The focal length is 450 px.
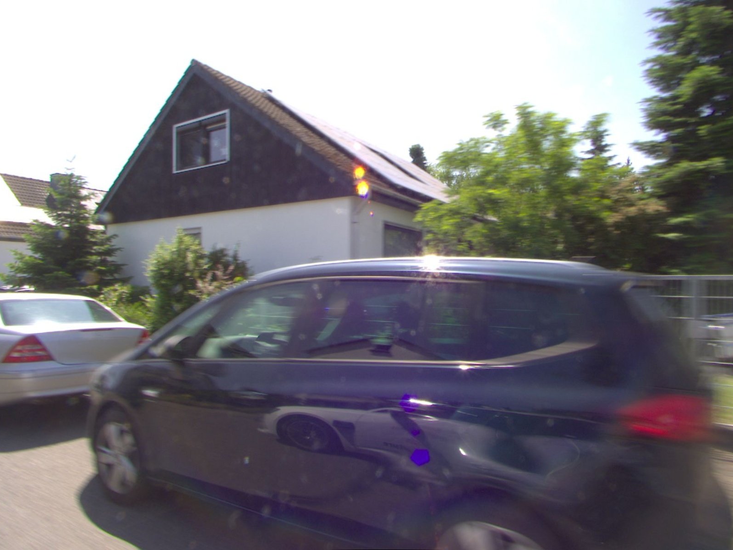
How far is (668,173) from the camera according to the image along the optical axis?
34.3 feet

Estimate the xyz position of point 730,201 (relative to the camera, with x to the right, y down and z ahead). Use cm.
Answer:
(736, -142, 886)

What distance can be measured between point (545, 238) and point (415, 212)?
3.10 m

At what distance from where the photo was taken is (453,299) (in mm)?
2222

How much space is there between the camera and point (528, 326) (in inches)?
75.9

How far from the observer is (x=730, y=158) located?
915cm

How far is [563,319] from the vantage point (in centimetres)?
192

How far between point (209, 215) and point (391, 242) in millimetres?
5030

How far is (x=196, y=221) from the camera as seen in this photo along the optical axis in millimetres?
12788

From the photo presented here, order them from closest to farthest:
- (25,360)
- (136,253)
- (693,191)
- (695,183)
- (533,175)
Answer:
(25,360) < (533,175) < (695,183) < (693,191) < (136,253)

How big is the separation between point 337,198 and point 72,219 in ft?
28.4

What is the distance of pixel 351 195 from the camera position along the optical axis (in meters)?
9.77

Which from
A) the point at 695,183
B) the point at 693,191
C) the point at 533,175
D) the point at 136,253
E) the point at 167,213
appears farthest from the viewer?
the point at 136,253

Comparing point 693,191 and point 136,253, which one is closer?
point 693,191

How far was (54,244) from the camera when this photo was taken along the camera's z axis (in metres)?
12.7

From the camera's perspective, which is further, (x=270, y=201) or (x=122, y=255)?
(x=122, y=255)

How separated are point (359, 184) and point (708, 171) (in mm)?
7011

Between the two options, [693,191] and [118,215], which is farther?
[118,215]

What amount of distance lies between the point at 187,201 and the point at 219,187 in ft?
4.52

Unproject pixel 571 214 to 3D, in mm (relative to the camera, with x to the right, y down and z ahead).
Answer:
(4185, -1173, 9026)

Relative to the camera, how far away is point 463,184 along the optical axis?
11.2m

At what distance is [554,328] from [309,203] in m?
8.98

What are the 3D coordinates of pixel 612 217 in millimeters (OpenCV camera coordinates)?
(5099, -1134, 9149)
